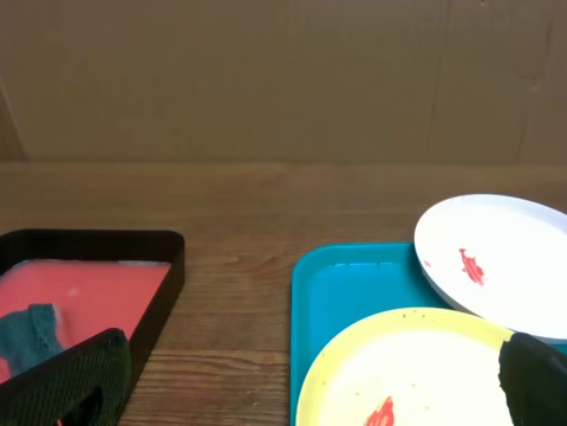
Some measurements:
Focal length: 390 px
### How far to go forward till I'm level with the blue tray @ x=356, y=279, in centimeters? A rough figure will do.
Estimated 23 cm.

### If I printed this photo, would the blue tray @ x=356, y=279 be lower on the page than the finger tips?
Nope.

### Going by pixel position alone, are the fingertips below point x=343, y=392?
Nope.

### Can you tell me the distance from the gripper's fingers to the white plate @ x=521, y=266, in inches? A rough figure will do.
Something like 13 in.

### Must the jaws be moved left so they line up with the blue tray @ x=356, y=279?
Nope.

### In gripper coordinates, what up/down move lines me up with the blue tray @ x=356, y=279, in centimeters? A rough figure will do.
For the arm to point straight at the blue tray @ x=356, y=279, its up/down shift in the tool frame is 14 cm down.

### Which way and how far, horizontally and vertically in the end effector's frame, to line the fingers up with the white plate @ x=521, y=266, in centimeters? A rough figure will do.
It's 19 cm right and 13 cm down in the gripper's frame.

